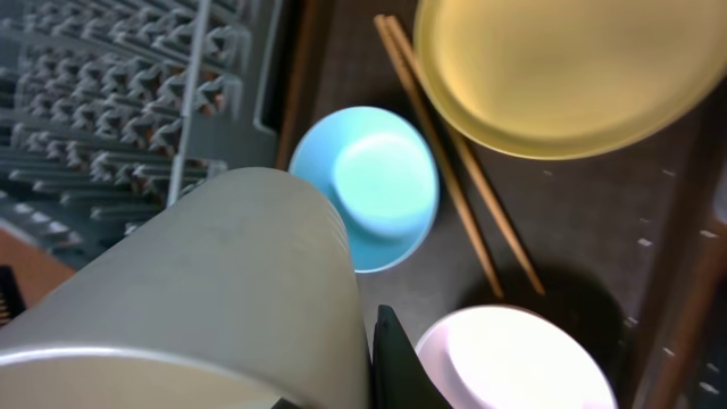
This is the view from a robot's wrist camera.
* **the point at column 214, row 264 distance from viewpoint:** 7.2 cm.
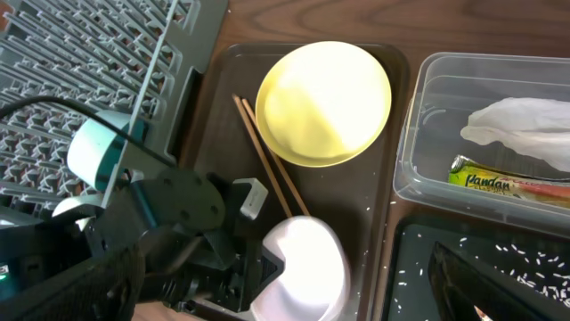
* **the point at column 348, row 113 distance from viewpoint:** 39.5 cm.
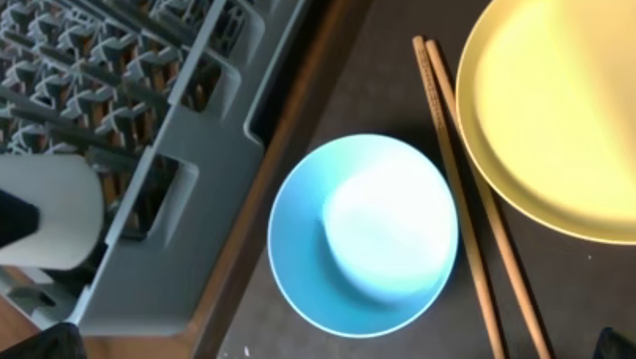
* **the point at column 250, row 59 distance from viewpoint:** 35.5 cm.
